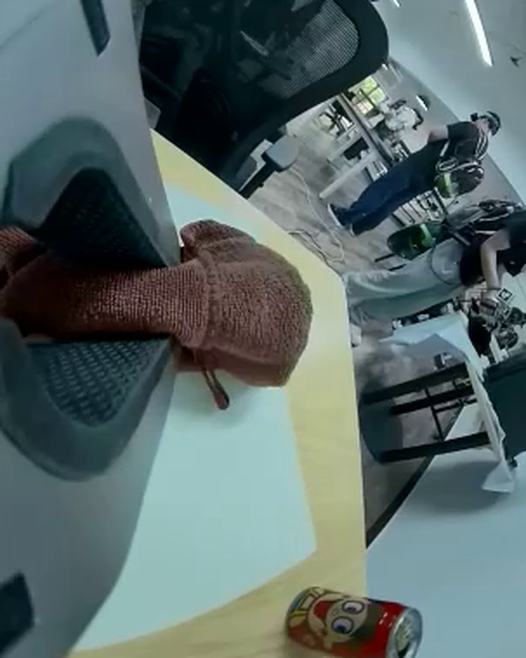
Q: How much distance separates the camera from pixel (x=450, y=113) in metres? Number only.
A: 3.01
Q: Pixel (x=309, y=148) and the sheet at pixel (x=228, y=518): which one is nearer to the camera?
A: sheet at pixel (x=228, y=518)
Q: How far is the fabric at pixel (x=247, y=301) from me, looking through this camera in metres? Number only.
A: 0.10
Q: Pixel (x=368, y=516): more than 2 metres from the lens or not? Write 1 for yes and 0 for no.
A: 0
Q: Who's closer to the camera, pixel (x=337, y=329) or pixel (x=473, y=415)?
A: pixel (x=337, y=329)
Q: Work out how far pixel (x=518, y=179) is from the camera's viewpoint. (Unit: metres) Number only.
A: 2.57
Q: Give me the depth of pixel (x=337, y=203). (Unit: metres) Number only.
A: 2.63
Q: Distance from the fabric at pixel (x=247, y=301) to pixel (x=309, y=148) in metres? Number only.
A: 3.64
